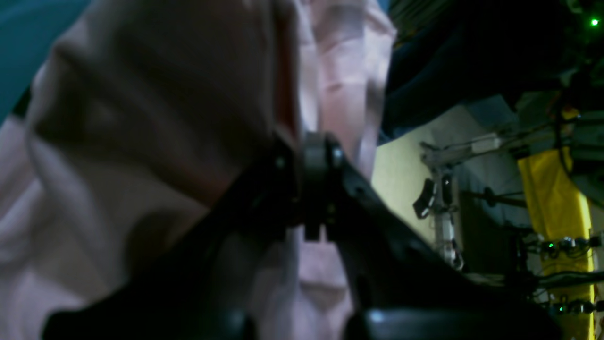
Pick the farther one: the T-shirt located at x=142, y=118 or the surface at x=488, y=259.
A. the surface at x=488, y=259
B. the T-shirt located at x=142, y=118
A. the surface at x=488, y=259
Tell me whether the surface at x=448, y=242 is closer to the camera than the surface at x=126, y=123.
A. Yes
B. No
B. No
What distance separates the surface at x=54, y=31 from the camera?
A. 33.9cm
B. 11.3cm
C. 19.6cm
B. 11.3cm
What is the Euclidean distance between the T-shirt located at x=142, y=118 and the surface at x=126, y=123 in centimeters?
0.6cm
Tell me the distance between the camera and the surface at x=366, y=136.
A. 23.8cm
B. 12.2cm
A. 23.8cm
